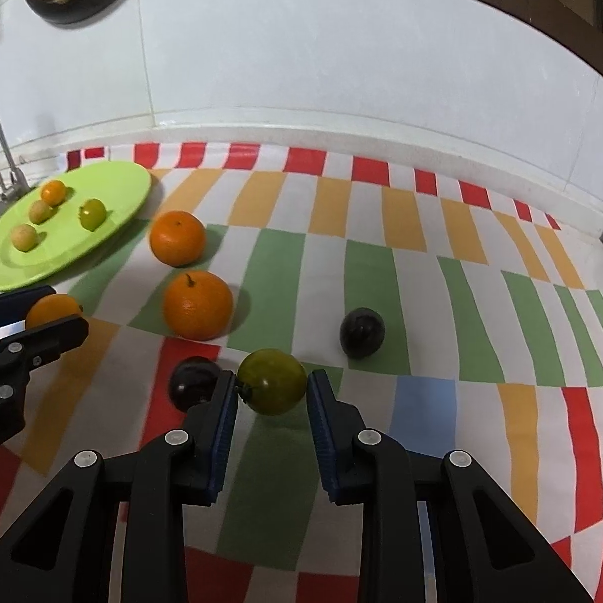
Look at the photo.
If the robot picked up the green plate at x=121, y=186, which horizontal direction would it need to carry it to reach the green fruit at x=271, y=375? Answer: Right
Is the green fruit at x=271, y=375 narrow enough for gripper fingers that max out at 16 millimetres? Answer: Nope
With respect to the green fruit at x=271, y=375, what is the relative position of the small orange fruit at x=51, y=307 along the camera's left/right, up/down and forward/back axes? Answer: Left: 122 millimetres, up: 24 millimetres, forward: 24 millimetres
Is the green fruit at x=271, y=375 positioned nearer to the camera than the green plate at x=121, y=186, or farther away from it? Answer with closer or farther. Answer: Closer
